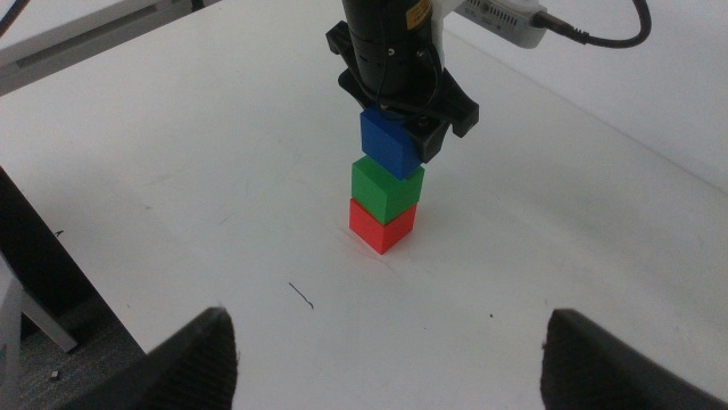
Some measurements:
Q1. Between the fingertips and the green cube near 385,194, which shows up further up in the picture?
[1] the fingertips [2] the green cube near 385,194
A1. [2] the green cube near 385,194

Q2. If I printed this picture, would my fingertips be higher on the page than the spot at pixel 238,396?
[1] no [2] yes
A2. [2] yes

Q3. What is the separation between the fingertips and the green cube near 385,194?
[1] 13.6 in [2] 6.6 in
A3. [1] 13.6 in

